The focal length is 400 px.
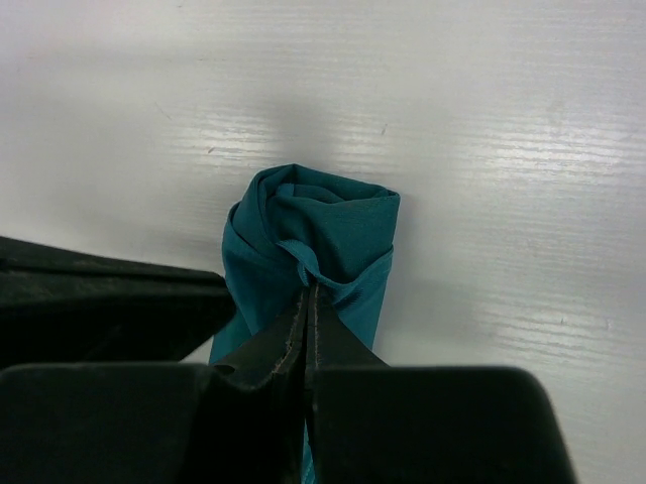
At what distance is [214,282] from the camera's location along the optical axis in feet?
0.432

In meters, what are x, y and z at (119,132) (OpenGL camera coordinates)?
(-0.111, 0.061, -0.214)

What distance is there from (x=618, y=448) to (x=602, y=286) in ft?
0.239

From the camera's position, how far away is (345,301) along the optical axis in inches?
5.93

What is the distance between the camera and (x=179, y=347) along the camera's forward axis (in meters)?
0.124

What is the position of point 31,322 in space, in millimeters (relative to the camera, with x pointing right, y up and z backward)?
(-68, -18, -91)

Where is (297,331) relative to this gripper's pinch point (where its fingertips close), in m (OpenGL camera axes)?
(-0.002, -0.002, 0.050)

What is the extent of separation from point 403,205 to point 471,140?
0.131 ft

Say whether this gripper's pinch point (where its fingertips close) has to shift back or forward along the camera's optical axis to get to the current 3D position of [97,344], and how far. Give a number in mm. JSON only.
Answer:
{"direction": "back", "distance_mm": 44}

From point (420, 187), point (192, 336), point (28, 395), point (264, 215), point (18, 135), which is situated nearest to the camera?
point (28, 395)

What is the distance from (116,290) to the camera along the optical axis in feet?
0.343

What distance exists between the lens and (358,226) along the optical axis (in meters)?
0.158

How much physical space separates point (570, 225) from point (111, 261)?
17.2 centimetres

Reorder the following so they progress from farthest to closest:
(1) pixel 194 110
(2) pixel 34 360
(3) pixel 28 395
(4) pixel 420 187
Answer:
(1) pixel 194 110, (4) pixel 420 187, (2) pixel 34 360, (3) pixel 28 395

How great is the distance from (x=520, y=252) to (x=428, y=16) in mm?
108

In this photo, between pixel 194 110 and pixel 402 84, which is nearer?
pixel 402 84

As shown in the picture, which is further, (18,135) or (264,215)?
(18,135)

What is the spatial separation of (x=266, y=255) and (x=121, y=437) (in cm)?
12.0

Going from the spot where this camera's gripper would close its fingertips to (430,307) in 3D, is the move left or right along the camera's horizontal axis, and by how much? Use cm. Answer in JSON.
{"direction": "right", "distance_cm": 5.4}

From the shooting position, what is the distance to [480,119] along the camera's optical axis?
0.551 feet

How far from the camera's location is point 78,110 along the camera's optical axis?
21.9 cm

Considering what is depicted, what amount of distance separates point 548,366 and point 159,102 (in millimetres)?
226

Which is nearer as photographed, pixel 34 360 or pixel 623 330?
pixel 34 360

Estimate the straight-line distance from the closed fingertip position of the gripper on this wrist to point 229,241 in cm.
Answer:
3.8

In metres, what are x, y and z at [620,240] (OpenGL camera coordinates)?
(0.121, 0.002, -0.161)

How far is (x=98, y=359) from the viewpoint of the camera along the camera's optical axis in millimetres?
107

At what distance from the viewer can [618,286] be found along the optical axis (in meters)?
0.164
